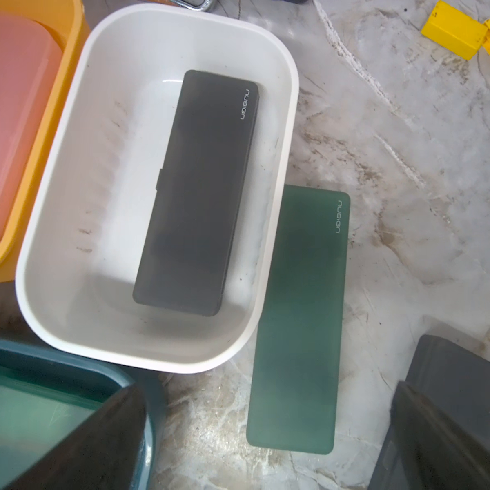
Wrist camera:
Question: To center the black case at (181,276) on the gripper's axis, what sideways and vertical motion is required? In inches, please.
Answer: The gripper should go 2.8 inches to the left and 1.3 inches down.

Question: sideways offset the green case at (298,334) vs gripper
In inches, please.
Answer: Estimate: 0.8 inches to the right.

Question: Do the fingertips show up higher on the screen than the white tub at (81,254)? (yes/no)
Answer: No.

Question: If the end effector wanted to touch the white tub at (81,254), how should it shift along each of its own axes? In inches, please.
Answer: In the end effector's own frame, reaching the white tub at (81,254) takes a move of 6.2 inches to the left, 0.8 inches down and 5.3 inches forward.

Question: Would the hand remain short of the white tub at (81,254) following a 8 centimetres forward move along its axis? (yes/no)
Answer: Yes.

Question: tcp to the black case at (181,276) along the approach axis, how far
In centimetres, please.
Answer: 12.2 centimetres.

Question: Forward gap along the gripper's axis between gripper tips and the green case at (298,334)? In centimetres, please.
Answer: Around 10.5 centimetres to go.

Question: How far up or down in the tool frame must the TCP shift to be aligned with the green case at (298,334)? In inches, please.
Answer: You'd move 2.8 inches down.

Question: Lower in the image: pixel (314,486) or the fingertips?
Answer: In the image, pixel (314,486) appears lower than the fingertips.

